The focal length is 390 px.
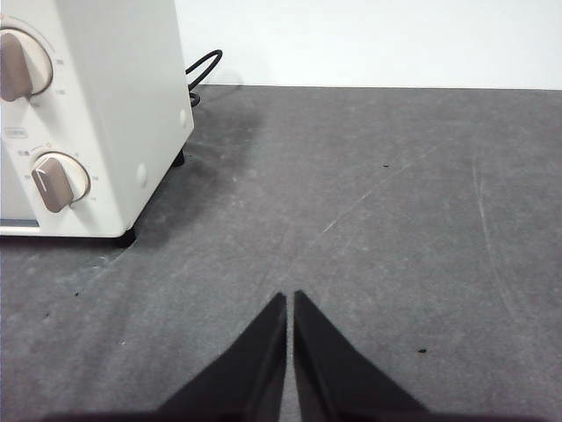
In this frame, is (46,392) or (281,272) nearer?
(46,392)

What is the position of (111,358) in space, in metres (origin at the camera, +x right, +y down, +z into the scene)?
(-0.107, 0.090, 0.243)

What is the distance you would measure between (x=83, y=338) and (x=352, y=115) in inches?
17.69

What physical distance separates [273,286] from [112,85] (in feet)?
0.583

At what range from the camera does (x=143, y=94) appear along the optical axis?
0.314 m

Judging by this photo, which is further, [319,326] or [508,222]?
[508,222]

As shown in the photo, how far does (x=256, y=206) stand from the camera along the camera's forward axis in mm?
382

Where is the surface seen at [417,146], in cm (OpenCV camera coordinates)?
(16.0, -7.8, 48.9)

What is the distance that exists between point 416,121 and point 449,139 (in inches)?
2.54

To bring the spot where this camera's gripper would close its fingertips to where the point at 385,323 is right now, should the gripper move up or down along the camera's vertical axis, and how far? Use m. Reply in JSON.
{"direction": "down", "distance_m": 0.046}

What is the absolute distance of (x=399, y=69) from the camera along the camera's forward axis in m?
0.657

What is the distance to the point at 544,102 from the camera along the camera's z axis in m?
0.618

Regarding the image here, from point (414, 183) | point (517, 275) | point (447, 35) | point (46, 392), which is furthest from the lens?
point (447, 35)

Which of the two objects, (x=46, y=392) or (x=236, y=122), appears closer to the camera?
(x=46, y=392)

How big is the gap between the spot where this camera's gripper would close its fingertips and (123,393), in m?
0.156

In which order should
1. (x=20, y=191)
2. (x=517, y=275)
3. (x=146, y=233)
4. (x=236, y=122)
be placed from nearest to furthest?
1. (x=20, y=191)
2. (x=517, y=275)
3. (x=146, y=233)
4. (x=236, y=122)

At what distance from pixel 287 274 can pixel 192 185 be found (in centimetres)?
16.8

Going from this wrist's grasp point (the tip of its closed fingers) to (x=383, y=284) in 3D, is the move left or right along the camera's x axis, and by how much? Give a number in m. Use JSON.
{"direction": "right", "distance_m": 0.070}

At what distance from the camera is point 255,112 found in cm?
58.8

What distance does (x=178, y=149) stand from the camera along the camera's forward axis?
0.406 m

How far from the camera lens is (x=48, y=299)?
0.282 meters

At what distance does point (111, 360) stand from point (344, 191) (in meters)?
0.257

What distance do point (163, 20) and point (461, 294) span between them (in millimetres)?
334

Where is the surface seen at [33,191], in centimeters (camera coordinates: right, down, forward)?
(-17.6, -1.3, 27.6)

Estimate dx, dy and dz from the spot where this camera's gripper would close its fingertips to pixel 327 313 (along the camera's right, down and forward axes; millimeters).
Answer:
(26, 41, 148)

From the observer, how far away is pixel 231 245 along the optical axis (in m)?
0.332

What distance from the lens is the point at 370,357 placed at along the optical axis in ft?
0.796
